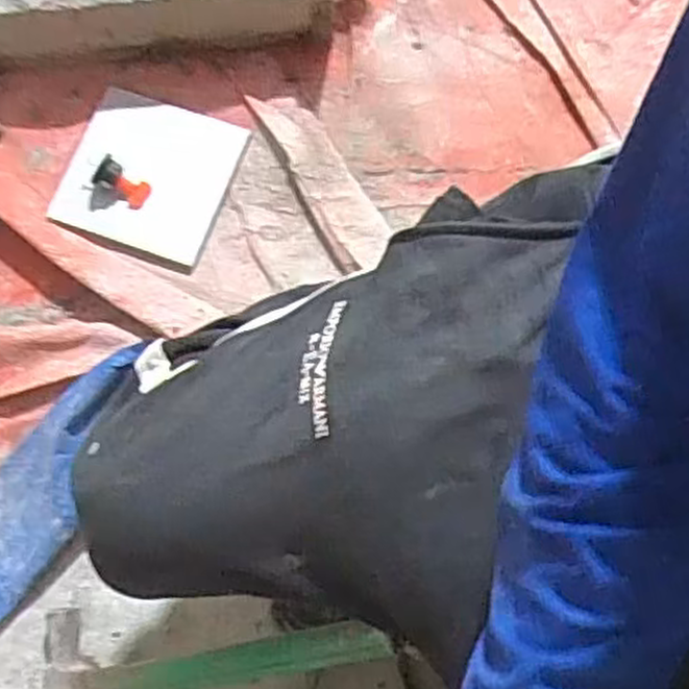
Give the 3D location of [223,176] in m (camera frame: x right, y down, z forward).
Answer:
(-0.116, -0.160, 0.789)

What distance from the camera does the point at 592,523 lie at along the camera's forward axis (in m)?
0.325

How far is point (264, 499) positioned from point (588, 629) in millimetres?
179

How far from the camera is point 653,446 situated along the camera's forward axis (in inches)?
12.57

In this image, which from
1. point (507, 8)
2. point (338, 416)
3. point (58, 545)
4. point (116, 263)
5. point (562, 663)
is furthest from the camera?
point (507, 8)

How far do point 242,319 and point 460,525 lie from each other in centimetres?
18.9

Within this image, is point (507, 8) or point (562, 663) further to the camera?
point (507, 8)

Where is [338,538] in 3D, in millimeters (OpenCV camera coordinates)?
(-3, 103, 438)

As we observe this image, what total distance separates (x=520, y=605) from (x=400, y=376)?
0.420ft

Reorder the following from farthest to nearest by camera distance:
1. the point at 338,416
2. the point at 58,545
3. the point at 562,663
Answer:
the point at 58,545, the point at 338,416, the point at 562,663

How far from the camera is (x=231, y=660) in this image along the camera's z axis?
0.554m

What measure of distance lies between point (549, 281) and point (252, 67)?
471 millimetres

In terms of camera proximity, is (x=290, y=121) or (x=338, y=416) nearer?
(x=338, y=416)

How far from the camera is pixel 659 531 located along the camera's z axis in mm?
316

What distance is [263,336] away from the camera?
48.2cm

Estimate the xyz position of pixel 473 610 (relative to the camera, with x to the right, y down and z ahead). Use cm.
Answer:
(6.8, 14.0, 43.7)

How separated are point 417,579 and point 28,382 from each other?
1.399ft

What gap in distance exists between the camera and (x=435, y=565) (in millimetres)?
435

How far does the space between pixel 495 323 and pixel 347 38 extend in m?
0.491

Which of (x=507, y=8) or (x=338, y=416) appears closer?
(x=338, y=416)

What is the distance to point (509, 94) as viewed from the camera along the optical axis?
835 millimetres

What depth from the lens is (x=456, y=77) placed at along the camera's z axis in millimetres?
837

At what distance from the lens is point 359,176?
789 mm
